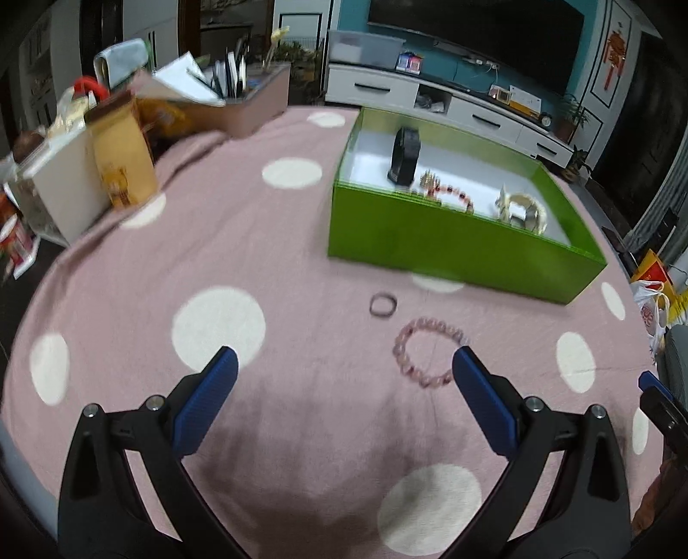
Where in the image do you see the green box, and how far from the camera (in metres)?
(452, 245), 0.188 metres

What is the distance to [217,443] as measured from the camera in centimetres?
12.2

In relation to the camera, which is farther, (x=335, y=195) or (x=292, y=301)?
(x=292, y=301)

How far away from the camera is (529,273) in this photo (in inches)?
7.64

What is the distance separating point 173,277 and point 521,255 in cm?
29.0

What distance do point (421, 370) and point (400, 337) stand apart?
0.03 metres

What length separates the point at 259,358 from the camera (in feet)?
0.53

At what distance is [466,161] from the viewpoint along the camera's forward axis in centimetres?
32.1

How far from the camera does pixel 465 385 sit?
95 millimetres

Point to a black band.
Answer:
[404, 157]

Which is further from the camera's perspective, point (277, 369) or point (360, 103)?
point (360, 103)

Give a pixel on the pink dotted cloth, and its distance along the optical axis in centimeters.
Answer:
(129, 267), 18.8 centimeters

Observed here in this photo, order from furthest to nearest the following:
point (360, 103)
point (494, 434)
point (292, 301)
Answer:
point (360, 103) > point (292, 301) > point (494, 434)

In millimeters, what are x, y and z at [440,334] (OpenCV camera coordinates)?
(74, 47, 188)

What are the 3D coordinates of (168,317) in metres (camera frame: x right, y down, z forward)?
(-0.134, 0.034, 0.168)

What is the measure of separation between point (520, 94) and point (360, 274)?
7.687ft

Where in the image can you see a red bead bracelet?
[452,196]

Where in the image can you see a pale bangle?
(525, 211)

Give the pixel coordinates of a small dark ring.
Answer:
[383,305]

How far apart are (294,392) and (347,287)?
0.09 metres

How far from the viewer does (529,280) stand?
201 mm

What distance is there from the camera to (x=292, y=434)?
134 millimetres

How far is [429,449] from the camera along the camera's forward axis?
0.13 meters
